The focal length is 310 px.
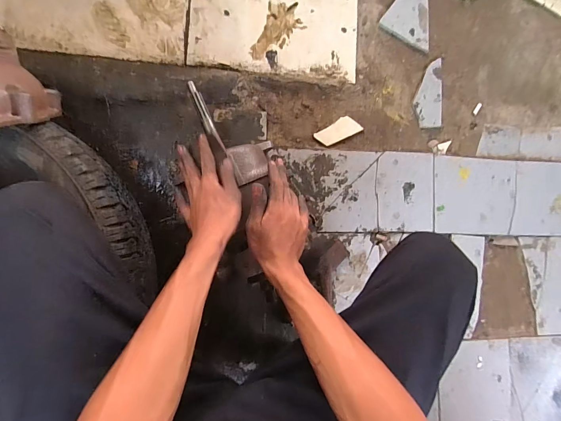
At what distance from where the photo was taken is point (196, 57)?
70.8 centimetres

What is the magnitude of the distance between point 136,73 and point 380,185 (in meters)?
0.59

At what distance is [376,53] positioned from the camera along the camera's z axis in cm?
76.8

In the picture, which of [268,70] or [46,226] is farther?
[268,70]

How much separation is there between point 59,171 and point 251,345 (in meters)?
0.48

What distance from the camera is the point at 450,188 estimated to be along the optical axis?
756mm

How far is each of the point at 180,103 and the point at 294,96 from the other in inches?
10.18

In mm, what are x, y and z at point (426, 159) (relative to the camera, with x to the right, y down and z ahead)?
(352, -123, 756)

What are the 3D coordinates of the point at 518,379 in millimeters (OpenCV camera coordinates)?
(571, 406, 751)

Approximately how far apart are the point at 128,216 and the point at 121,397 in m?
0.31

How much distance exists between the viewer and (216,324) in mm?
661

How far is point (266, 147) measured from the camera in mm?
551

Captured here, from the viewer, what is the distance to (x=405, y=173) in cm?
74.4

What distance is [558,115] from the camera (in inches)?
32.80

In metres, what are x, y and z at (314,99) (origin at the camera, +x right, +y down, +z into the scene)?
(0.081, -0.264, 0.745)

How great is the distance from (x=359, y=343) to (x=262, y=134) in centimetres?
48.9

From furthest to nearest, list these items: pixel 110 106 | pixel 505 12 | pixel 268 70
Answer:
pixel 505 12 → pixel 268 70 → pixel 110 106

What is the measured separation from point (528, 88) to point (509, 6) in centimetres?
22.2

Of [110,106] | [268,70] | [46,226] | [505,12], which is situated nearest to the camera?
[46,226]

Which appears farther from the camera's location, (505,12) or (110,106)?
(505,12)

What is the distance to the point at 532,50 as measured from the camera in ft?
2.70

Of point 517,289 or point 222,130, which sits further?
point 517,289

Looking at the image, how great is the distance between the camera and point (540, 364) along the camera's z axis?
0.76 metres
